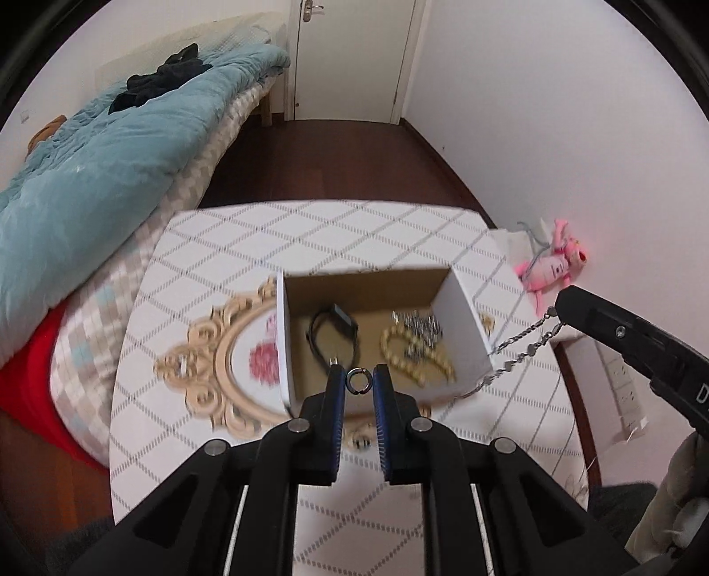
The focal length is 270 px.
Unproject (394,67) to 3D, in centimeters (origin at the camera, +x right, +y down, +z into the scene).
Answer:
(29.2, -168.2, 155.3)

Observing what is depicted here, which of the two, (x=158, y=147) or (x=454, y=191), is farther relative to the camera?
(x=454, y=191)

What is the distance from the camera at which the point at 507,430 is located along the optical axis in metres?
0.237

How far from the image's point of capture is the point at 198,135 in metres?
0.436

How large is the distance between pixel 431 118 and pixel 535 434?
1.871 m

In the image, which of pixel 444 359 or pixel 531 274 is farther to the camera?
pixel 531 274

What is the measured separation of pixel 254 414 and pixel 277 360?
0.061 metres

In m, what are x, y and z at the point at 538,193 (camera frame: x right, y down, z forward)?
(0.687, -0.365, 0.807)

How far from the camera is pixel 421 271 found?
271 millimetres

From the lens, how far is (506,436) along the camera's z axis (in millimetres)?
233

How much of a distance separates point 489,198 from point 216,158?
1.128m

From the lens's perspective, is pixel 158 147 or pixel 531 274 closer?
pixel 158 147

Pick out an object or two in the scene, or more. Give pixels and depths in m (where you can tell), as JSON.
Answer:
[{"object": "silver chain bracelet", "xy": [531, 350]}, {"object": "beaded bracelet", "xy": [414, 354]}, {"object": "teal blanket", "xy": [110, 146]}, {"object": "round white table", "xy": [221, 247], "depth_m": 0.347}, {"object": "black band", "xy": [333, 330]}, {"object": "open white cardboard box", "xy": [461, 321], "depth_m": 0.261}]

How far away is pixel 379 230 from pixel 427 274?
0.151 meters

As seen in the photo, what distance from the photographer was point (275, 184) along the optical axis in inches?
48.22

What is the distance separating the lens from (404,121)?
1.929m

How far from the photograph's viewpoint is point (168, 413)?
20.7 cm

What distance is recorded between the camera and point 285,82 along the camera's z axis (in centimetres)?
154.2
